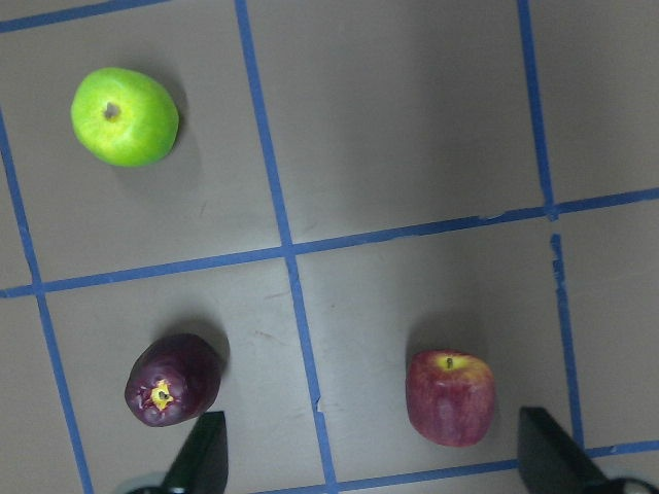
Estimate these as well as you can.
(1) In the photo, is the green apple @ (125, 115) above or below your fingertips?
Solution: In the photo, the green apple @ (125, 115) is above the fingertips.
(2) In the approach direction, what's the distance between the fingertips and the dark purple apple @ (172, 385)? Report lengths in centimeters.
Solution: 21.2 cm ahead.
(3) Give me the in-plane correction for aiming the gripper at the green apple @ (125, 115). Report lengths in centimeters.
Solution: Roughly 17.1 cm to the left and 13.5 cm up.
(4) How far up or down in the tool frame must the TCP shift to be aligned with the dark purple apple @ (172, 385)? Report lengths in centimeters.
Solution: The up/down offset of the dark purple apple @ (172, 385) from the tool axis, in the gripper frame, is 7.6 cm down.
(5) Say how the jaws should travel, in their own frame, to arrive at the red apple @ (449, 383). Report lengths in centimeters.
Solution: In the end effector's frame, the offset from the fingertips to the red apple @ (449, 383) is 7.9 cm to the right, 7.5 cm down and 21.5 cm forward.
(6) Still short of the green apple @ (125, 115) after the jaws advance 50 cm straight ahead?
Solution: no
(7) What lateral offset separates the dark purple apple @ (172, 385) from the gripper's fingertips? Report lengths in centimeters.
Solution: 14.2 cm to the left.
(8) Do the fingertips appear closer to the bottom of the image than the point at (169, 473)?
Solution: No.
